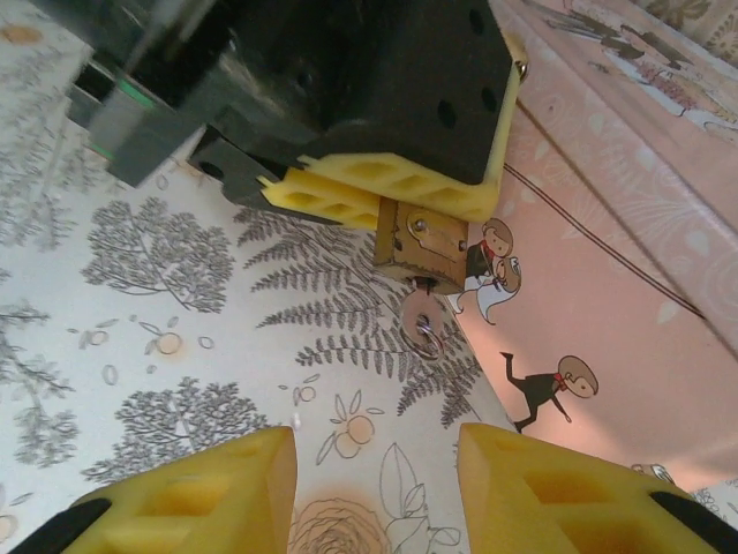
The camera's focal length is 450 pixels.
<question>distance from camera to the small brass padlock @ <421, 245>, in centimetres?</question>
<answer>~11.3cm</answer>
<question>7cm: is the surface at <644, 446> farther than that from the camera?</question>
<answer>yes</answer>
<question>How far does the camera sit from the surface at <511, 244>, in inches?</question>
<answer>~5.2in</answer>
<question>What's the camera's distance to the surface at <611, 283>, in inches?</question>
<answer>~4.3in</answer>
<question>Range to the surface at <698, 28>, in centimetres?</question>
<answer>~48.9cm</answer>
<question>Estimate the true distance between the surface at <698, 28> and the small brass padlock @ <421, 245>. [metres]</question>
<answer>~0.575m</answer>
